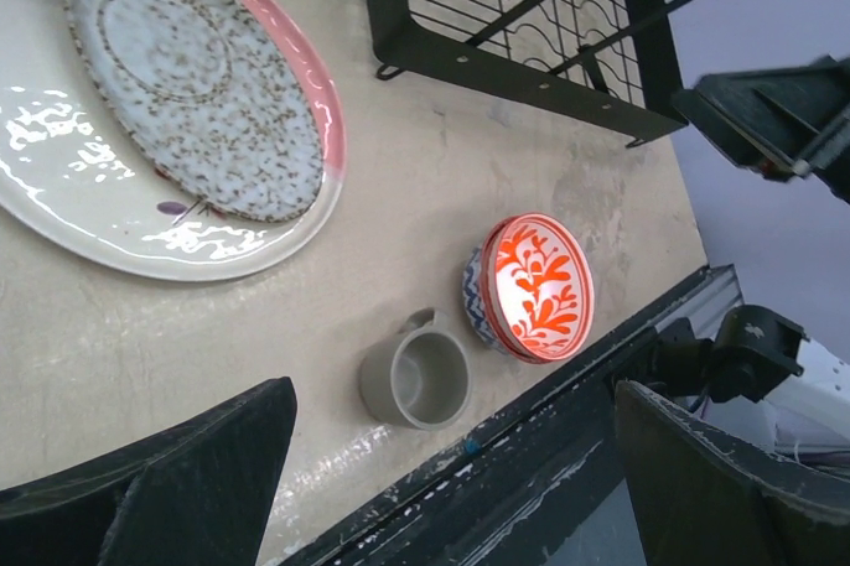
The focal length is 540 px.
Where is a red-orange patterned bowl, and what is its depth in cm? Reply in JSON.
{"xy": [539, 297], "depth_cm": 46.1}
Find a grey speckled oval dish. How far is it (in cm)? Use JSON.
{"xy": [188, 71], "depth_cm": 30.7}
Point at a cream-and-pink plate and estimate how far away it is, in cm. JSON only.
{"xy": [40, 141], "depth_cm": 25.9}
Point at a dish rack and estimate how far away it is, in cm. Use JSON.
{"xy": [547, 50], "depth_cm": 54.8}
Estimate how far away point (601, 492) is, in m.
0.515
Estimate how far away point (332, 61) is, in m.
0.394
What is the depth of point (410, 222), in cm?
42.0
